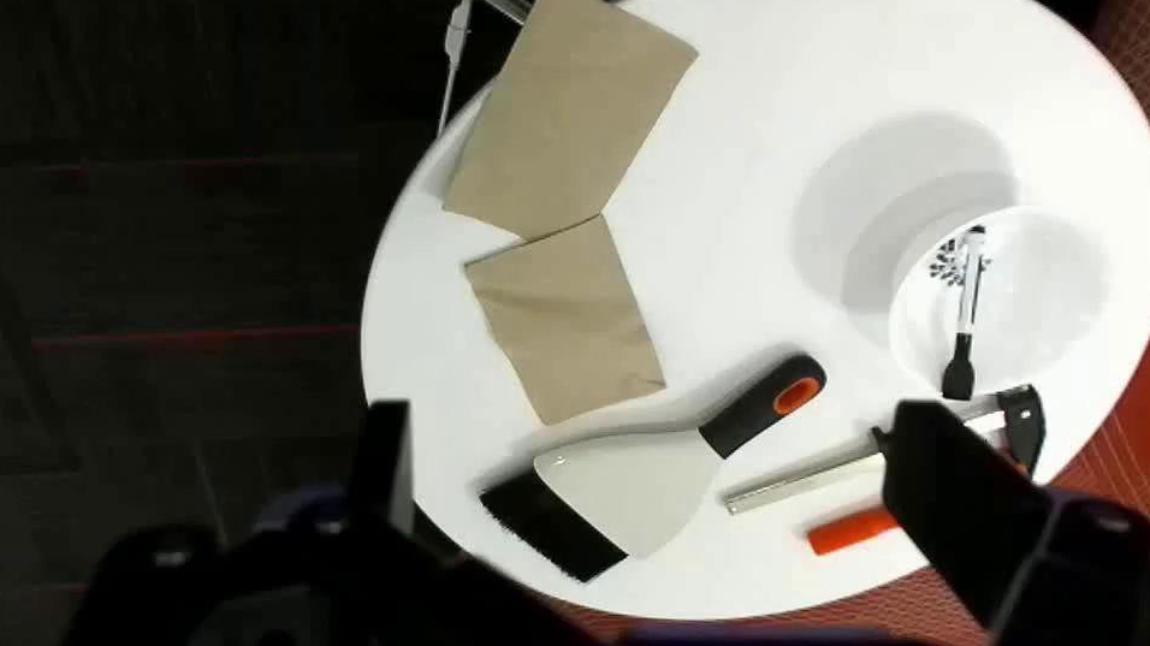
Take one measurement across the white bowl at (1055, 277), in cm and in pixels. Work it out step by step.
Physical span ~ 11.7 cm
Edge pixels: (936, 241), (1057, 361)
Span in pixels = sqrt((1057 - 936)**2 + (361 - 241)**2) = 170 px
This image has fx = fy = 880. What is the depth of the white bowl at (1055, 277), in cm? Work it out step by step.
Distance = focal length * physical span / span in pixels = 880 * 11.7 / 170 = 60.6 cm
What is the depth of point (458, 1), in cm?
124.4
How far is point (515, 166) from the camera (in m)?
0.588
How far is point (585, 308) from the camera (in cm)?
65.1
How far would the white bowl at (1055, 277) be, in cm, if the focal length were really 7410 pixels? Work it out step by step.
Distance = focal length * physical span / span in pixels = 7410 * 11.7 / 170 = 510.0 cm
